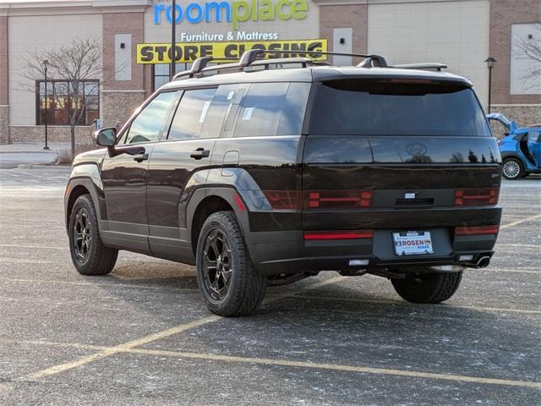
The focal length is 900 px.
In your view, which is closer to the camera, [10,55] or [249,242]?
[249,242]

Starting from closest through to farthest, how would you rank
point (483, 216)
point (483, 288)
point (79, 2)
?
point (483, 216) < point (483, 288) < point (79, 2)

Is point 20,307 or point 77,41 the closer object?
point 20,307

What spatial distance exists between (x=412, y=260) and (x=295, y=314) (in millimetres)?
1117

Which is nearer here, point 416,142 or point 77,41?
point 416,142

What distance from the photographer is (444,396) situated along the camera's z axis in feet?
15.8

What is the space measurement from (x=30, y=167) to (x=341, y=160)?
30.5 meters

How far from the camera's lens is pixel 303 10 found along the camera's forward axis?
173 feet

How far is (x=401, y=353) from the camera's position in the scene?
18.9 ft

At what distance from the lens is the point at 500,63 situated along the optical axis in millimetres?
49531

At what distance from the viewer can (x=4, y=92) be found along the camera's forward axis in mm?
60281

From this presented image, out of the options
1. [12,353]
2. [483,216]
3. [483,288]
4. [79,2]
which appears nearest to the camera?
[12,353]

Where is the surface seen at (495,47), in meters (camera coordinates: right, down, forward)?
(12.45, -8.57, 49.59)

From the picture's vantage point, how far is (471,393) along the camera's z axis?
4.86m

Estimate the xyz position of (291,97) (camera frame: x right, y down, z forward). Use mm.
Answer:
(152, -775, 6609)

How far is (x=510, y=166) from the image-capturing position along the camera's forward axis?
1096 inches

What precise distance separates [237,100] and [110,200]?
2033mm

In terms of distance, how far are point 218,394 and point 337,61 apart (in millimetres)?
48674

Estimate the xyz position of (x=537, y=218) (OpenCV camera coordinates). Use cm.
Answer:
(461, 27, 1552)

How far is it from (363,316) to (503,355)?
1.48 meters

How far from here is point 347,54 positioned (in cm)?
767

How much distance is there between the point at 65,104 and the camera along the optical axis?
58938 millimetres

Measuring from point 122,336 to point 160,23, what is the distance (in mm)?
50893
